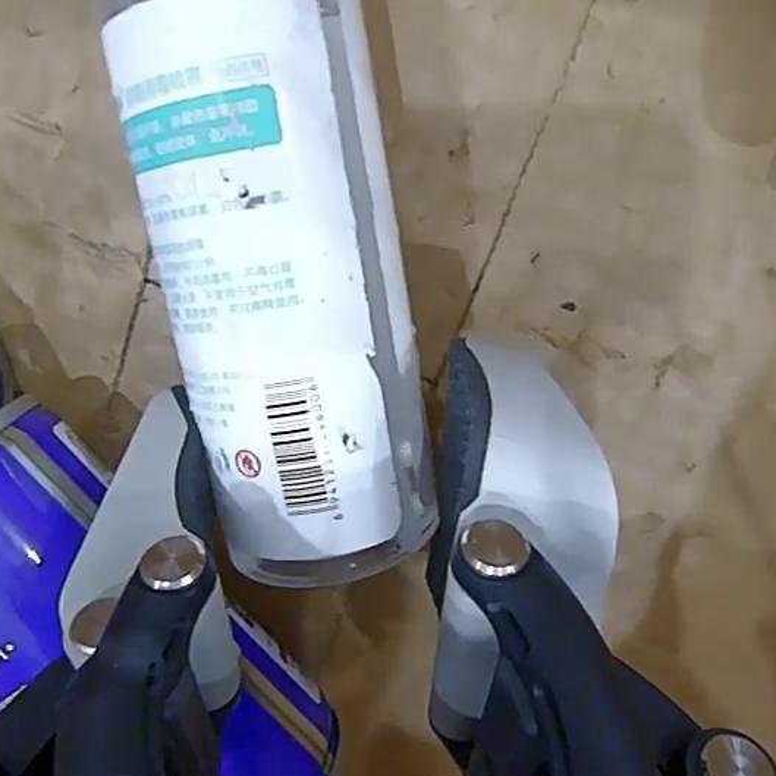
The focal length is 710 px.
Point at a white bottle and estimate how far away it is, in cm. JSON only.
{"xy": [236, 52], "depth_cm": 9.0}
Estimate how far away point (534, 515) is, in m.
0.088
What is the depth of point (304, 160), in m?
0.095
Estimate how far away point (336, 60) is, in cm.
9.5
